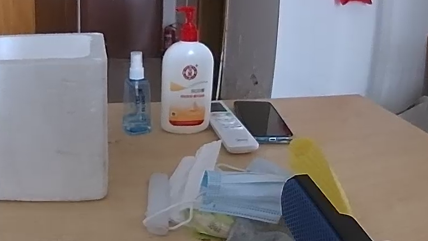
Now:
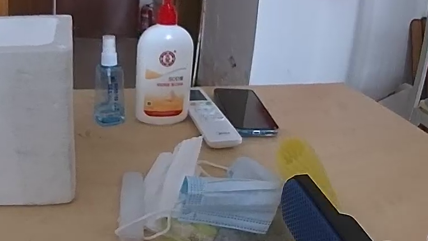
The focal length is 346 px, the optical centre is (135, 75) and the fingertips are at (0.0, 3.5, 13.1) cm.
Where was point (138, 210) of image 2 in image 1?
[164, 204]
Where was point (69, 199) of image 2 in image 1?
[102, 196]
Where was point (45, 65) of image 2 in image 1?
[85, 74]
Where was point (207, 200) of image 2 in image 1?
[225, 191]
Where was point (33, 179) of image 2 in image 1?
[70, 177]
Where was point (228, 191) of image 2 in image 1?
[244, 183]
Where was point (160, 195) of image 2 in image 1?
[183, 192]
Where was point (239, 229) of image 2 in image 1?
[253, 219]
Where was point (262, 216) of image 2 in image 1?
[274, 206]
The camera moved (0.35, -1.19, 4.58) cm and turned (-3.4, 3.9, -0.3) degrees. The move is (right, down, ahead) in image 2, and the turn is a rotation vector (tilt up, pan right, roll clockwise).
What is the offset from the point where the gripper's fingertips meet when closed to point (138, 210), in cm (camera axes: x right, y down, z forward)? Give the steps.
In image 1: (164, 204)
Lens distortion: small
Without the rotation = (164, 204) rotated by (3.4, -3.9, 0.3) degrees = (139, 181)
Parallax in y = 181 - 210 = -29 px
Pixels from centre = 181 - 75 = 106 px
Depth = (focal length · move down - pixels from centre · move ahead) / parallax = (346 · (-1.19) - 106 · 4.58) / (-29) = (-411.74 - 485.48) / (-29) = -897.22 / (-29) = 30.9 cm
Right of the camera ≈ 0.3 cm
Down from the camera ≈ 12.7 cm
From the fingertips = (right, down, depth) - fingertips = (0.3, 12.7, 30.9) - (0.0, 3.5, 13.1) = (0.3, 9.2, 17.8) cm
Between the fingers? no
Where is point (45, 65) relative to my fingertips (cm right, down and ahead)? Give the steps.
In image 1: (85, 74)
Lens distortion: too large to triangulate
Depth by eye ≈ 27.9 cm
Right of the camera ≈ -7.4 cm
Down from the camera ≈ -0.9 cm
From the fingertips = (right, down, depth) - fingertips = (-7.4, -0.9, 27.9) - (0.0, 3.5, 13.1) = (-7.4, -4.4, 14.8) cm
Between the fingers? no
